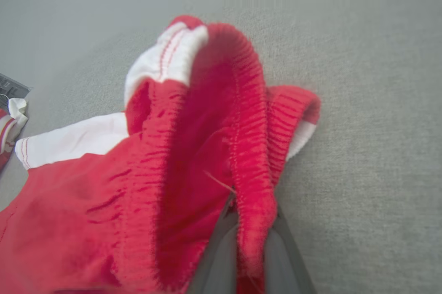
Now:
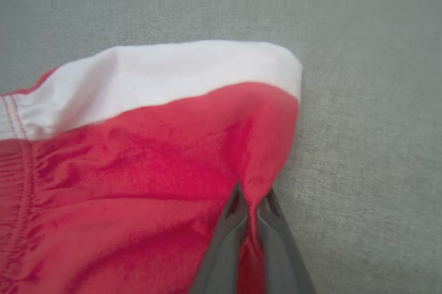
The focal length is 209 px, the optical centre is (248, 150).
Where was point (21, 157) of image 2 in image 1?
[77, 173]
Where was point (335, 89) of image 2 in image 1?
[297, 45]
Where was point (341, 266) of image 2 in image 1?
[339, 165]
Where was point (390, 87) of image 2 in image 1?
[340, 27]
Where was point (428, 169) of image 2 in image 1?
[391, 65]
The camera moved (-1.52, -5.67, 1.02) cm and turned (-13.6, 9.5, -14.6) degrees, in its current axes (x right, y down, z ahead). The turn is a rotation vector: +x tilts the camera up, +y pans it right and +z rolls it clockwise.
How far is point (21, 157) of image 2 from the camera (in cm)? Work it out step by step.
In image 1: (77, 173)
Lens distortion: too large to triangulate
Depth by eye ~ 11.7 cm
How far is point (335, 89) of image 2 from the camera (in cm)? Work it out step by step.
In image 1: (297, 45)
Lens distortion: small
Corrected for the turn = (297, 45) rotated by (13.6, -9.5, 14.6) degrees = (301, -6)
Shift in y = -6 - 89 = -95 px
Pixels from centre = -6 - 150 = -156 px
Depth = (focal length * move down - pixels from centre * move ahead) / shift = (209 * (-5.67) - (-156) * 1.02) / (-95) = (-1185.03 - (-159.12)) / (-95) = -1025.91 / (-95) = 10.8 cm
